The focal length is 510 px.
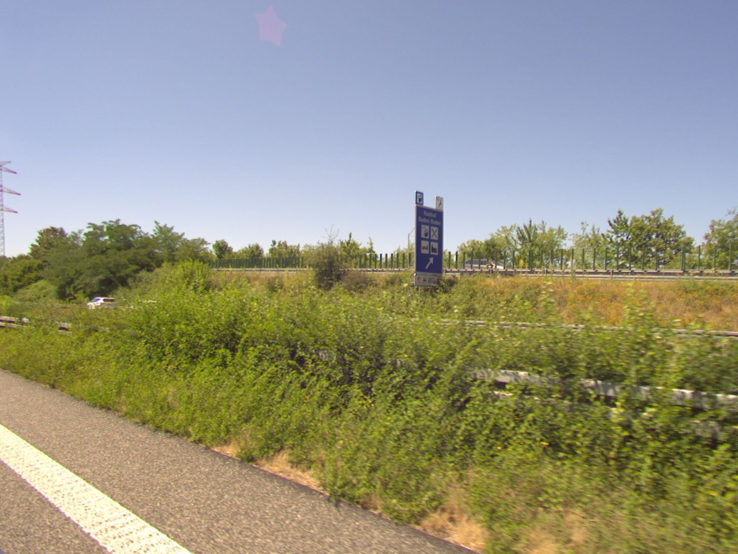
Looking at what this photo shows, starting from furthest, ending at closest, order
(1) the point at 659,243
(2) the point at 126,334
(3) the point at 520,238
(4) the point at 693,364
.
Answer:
(3) the point at 520,238, (1) the point at 659,243, (2) the point at 126,334, (4) the point at 693,364

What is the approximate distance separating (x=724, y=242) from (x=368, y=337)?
33.3 metres

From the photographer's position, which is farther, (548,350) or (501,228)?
(501,228)

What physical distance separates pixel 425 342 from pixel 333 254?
38.0m

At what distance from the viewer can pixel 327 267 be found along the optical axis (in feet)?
140

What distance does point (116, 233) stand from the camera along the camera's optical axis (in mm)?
74799

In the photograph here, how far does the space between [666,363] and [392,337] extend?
2.64 meters

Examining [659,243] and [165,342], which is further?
[659,243]

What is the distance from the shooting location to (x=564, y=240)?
40317 mm

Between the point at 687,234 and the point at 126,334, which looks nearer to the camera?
the point at 126,334

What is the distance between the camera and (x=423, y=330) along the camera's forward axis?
17.9 ft

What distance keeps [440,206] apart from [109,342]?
27.3 meters

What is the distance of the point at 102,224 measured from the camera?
2917 inches

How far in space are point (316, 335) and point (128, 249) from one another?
246ft

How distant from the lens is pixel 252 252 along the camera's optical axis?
75.6 metres

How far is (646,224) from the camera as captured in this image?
115 ft

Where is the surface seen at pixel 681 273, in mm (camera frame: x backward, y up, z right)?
(-25853, 144, 16058)

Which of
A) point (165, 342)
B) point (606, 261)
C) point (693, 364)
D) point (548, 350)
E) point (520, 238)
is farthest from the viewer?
point (520, 238)

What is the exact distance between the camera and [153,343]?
8.64 meters

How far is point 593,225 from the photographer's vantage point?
37.3 meters

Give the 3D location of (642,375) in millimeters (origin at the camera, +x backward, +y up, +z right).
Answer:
(-3636, -691, 1977)

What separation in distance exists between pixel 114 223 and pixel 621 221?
67.1m

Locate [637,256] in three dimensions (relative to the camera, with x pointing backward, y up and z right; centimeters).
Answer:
(-3437, 136, 1823)
